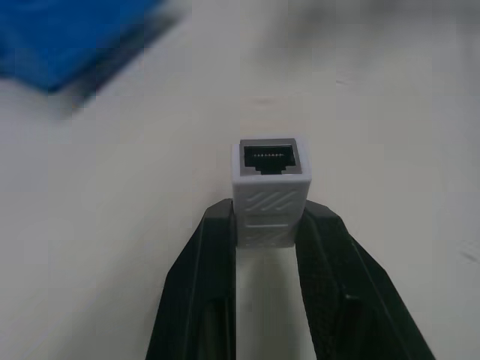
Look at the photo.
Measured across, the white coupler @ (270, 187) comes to 0.8 inches.
